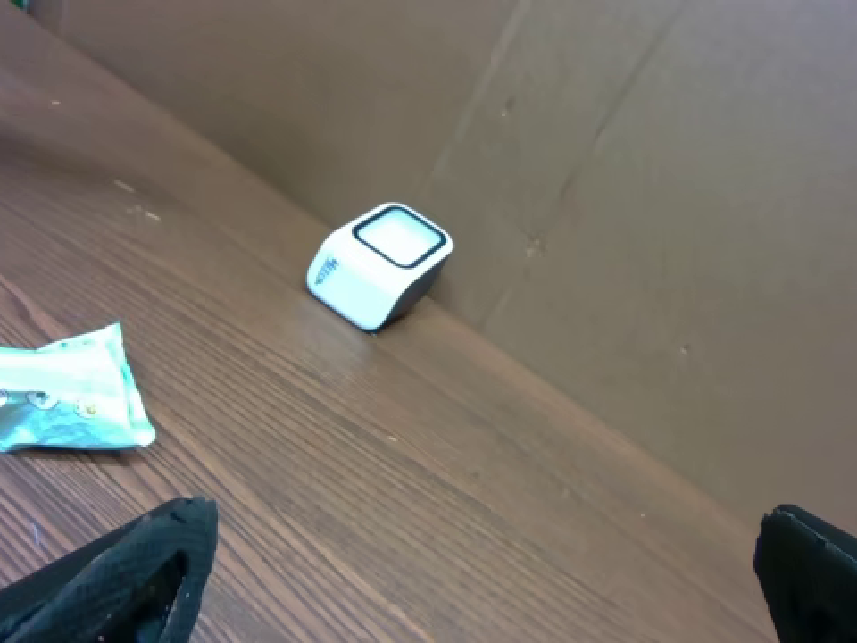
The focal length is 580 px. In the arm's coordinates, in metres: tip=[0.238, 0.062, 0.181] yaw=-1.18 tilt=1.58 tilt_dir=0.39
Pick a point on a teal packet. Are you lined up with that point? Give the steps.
Teal packet: pixel (9, 399)
Going straight down, the gripper lands: below the picture
Gap right in the picture ~ -0.155 m
Gap up in the picture ~ 0.149 m
Picture right, in the arm's axes = (cos(yaw), sin(yaw)) = (cos(-1.18), sin(-1.18)) = (0.381, -0.925)
Picture up, in the arm's axes = (-sin(yaw), cos(yaw)) = (0.925, 0.381)
Move = gap right * picture right + gap up * picture up = -0.155 * (0.381, -0.925) + 0.149 * (0.925, 0.381) = (0.079, 0.200) m
New position = tip + move = (0.238, 0.062) + (0.079, 0.200) = (0.317, 0.262) m
Length of the move = sqrt(0.079**2 + 0.200**2) = 0.215 m
Lined up (within 0.02 m)? 0.215 >= 0.02, so no
